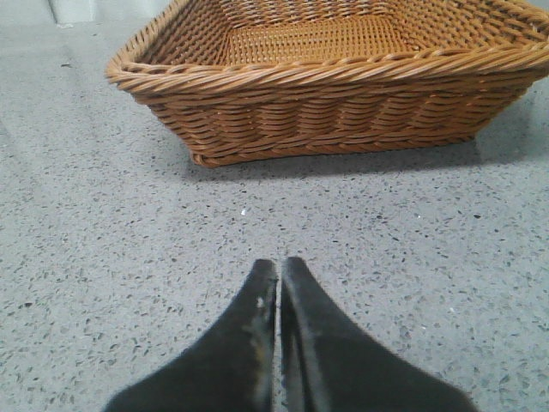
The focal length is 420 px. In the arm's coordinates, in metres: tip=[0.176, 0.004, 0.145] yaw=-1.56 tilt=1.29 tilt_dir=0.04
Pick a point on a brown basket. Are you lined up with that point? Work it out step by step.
Brown basket: pixel (254, 79)
Going straight down, the gripper lands at: (278, 390)
Offset right in the picture: about -0.009 m
Offset up in the picture: about 0.115 m
Picture right, in the arm's axes = (cos(yaw), sin(yaw)) = (cos(-1.56), sin(-1.56)) = (0.011, -1.000)
Picture up, in the arm's axes = (-sin(yaw), cos(yaw)) = (1.000, 0.011)
Move = offset right * picture right + offset up * picture up = -0.009 * (0.011, -1.000) + 0.115 * (1.000, 0.011) = (0.115, 0.010) m
New position = tip + move = (0.176, 0.004) + (0.115, 0.010) = (0.291, 0.014) m
Length of the move = sqrt(0.115^2 + 0.010^2) = 0.115 m
Lined up (within 0.02 m)? 0.115 >= 0.02, so no
